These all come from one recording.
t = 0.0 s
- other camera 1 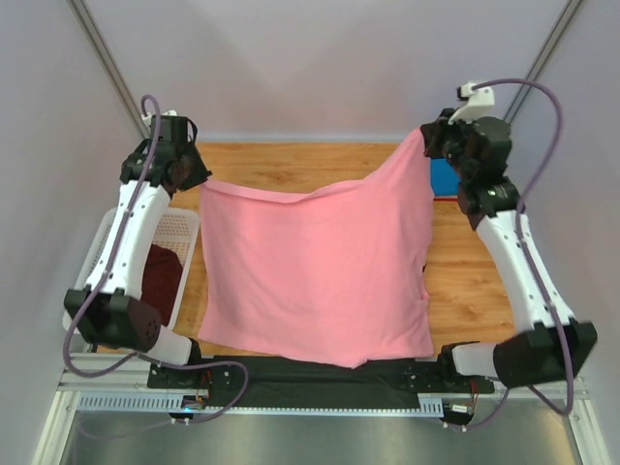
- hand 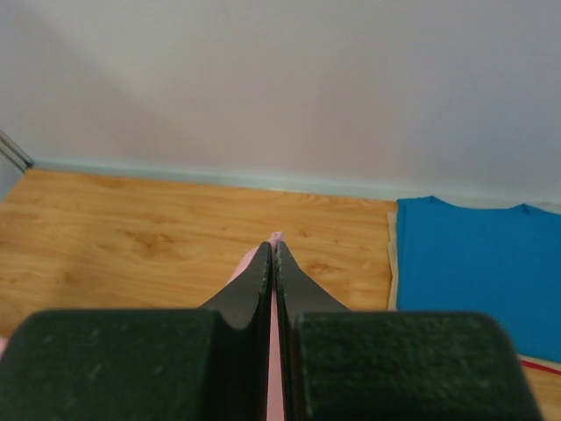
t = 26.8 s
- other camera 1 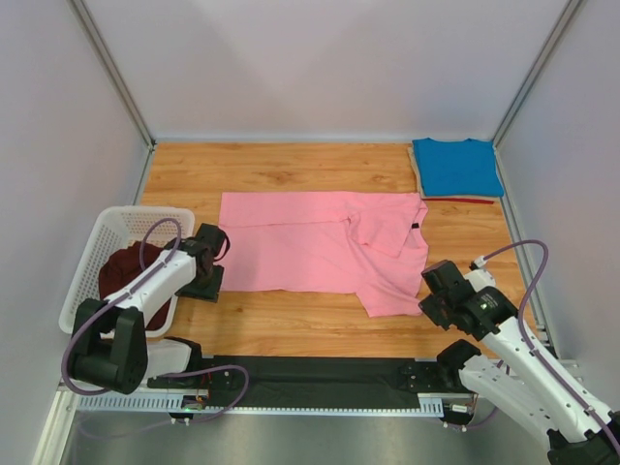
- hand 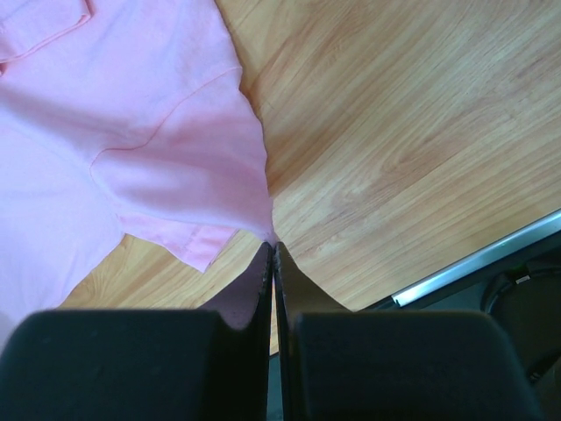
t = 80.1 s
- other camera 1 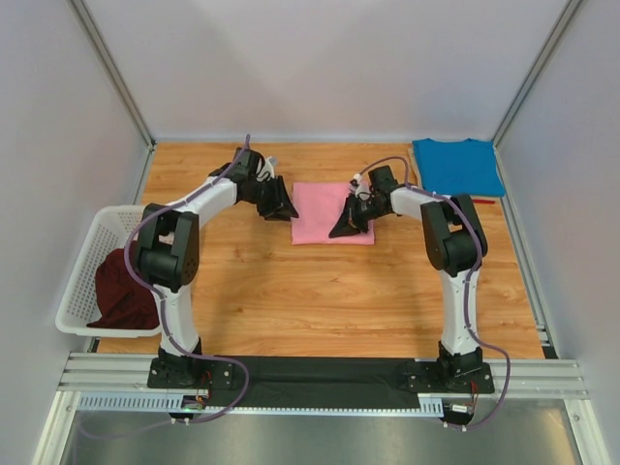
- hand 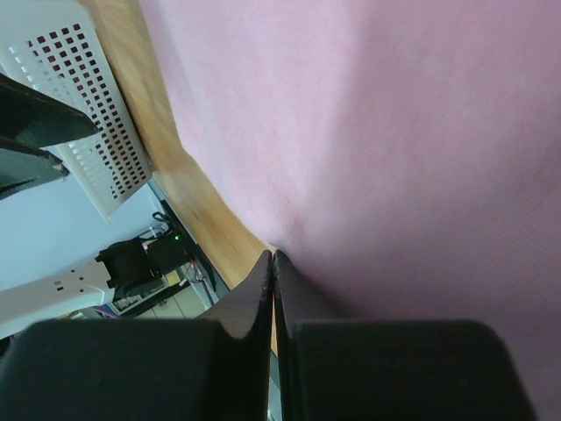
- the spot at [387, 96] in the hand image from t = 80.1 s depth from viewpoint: 2.4 inches
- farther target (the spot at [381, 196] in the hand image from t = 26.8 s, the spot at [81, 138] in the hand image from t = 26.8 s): the spot at [81, 138] in the hand image from t = 26.8 s
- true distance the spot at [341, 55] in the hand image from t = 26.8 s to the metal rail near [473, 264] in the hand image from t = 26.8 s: 5.8 inches
